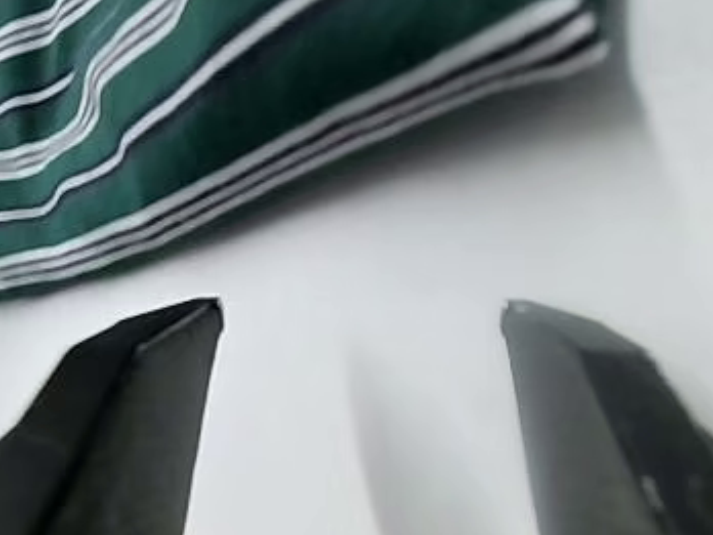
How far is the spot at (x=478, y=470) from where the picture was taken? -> Seen from the camera, the spot at (x=478, y=470) lies at a depth of 4.5 in.
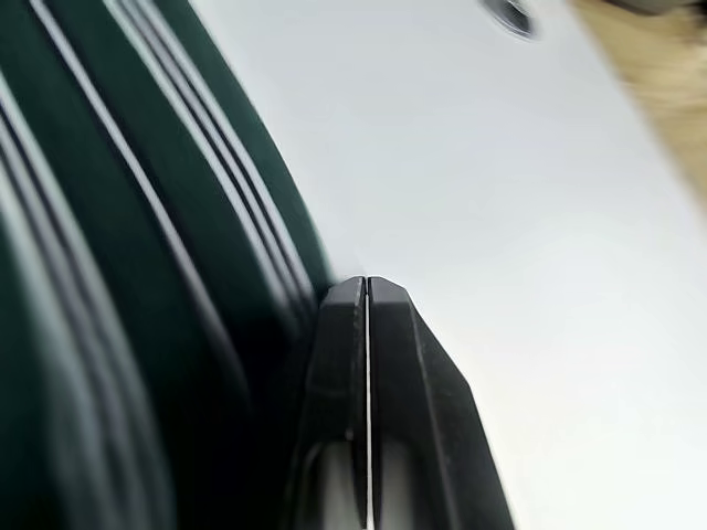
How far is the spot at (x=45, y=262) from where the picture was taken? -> Seen from the camera, the spot at (x=45, y=262) lies at a depth of 3.7 in.
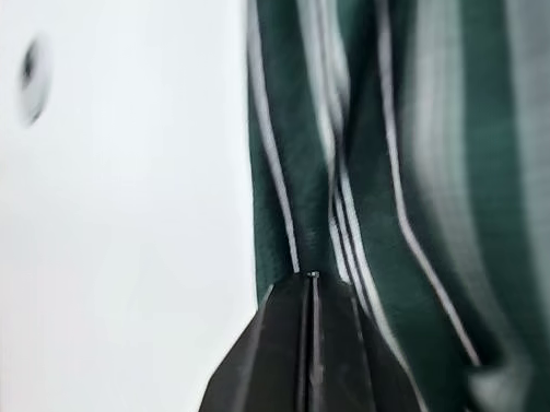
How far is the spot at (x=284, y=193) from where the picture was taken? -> Seen from the camera, the spot at (x=284, y=193) lies at a depth of 3.9 in.
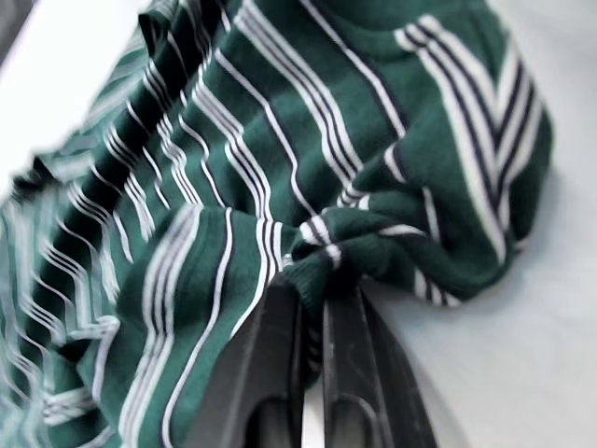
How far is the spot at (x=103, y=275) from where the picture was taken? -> Seen from the camera, the spot at (x=103, y=275) lies at a depth of 6.9 in.
